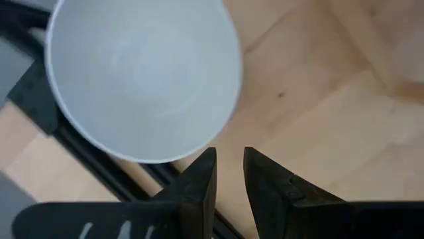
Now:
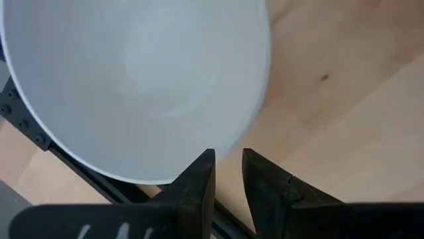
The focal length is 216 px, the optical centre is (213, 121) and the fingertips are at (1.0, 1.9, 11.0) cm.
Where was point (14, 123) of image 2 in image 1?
[25, 110]
